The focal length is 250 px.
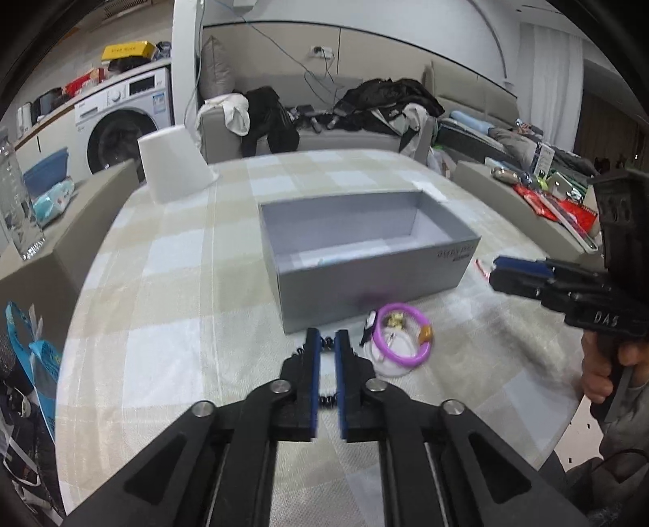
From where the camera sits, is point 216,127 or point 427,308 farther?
point 216,127

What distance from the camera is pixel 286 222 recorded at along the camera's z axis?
0.230 m

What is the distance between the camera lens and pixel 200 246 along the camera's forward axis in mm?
265

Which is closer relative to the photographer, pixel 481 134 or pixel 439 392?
pixel 439 392

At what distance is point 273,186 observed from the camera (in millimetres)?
393

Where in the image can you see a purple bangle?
[401, 336]

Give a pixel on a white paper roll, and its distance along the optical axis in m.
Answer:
(172, 166), 0.325 m

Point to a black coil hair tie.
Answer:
[327, 399]

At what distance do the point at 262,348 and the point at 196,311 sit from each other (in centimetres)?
7.2

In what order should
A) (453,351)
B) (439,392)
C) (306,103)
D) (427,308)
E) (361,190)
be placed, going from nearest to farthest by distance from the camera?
(439,392) < (453,351) < (427,308) < (361,190) < (306,103)

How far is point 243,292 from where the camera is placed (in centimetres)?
21.7

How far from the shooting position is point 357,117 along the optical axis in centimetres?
125.0

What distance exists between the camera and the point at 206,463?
0.050 m

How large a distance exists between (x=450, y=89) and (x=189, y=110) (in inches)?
87.68

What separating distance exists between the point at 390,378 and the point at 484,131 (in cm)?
232.3

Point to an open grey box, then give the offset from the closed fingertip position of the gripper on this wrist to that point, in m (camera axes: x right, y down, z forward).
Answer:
[365,259], offset (0.027, -0.046, 0.029)

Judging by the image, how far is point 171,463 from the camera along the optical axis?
0.153ft

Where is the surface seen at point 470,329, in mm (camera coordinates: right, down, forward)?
(133, 48, 197)

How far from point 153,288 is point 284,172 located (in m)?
0.326

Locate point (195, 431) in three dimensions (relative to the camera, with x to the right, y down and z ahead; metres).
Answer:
(-0.039, 0.046, 0.057)

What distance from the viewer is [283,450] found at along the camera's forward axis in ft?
0.404
